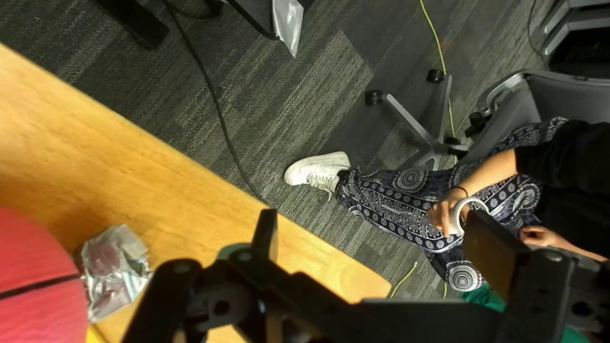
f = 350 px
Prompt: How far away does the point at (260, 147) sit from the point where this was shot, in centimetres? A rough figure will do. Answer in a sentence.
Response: It's roughly 125 cm from the lens.

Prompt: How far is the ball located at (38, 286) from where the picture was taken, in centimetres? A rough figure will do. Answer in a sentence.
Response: The depth is 13 cm.

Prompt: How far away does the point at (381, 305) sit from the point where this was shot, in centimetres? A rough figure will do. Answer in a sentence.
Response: The point at (381, 305) sits about 9 cm away.

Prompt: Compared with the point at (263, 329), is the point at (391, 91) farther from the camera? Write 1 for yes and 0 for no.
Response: 1

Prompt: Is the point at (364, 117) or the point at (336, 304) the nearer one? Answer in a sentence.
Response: Pretty sure it's the point at (336, 304).

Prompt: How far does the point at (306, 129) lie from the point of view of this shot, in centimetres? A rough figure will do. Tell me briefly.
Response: Depth: 133 cm.

